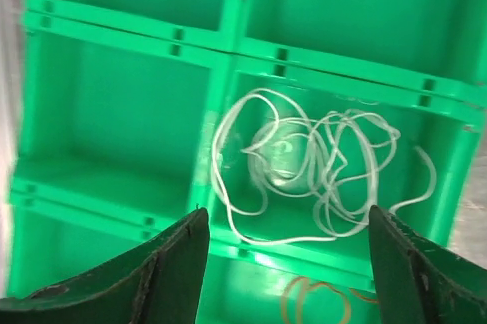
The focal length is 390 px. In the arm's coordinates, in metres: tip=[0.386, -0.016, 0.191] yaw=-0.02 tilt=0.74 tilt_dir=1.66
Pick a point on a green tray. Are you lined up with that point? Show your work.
Green tray: at (123, 105)
Spot straight below the gripper: (311, 162)
Offset right in the picture ≈ -0.158 m
Offset up in the picture ≈ 0.048 m
Picture right, in the arm's axes = (cos(yaw), sin(yaw)) = (cos(-0.02), sin(-0.02)) = (1.000, -0.020)
Picture up, in the arm's axes = (-sin(yaw), cos(yaw)) = (0.020, 1.000)
Move = offset right × picture right + offset up × picture up = -0.158 × (1.000, -0.020) + 0.048 × (0.020, 1.000) = (-0.157, 0.051) m
New position = tip + move = (0.386, -0.016) + (-0.157, 0.051) = (0.229, 0.035) m
Distance to move = √((-0.157)² + 0.051²) = 0.165 m
Lined up (within 0.02 m)? 0.165 ≥ 0.02, so no
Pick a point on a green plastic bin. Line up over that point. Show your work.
Green plastic bin: at (368, 2)
Spot straight below the gripper: (311, 162)
Offset right in the picture ≈ 0.045 m
Offset up in the picture ≈ 0.123 m
Picture right, in the arm's axes = (cos(yaw), sin(yaw)) = (cos(-0.02), sin(-0.02)) = (1.000, -0.020)
Picture up, in the arm's axes = (-sin(yaw), cos(yaw)) = (0.020, 1.000)
Move = offset right × picture right + offset up × picture up = 0.045 × (1.000, -0.020) + 0.123 × (0.020, 1.000) = (0.047, 0.122) m
New position = tip + move = (0.386, -0.016) + (0.047, 0.122) = (0.433, 0.106) m
Distance to move = √(0.047² + 0.122²) = 0.131 m
Lined up already (within 0.02 m)? 0.131 ≥ 0.02, so no
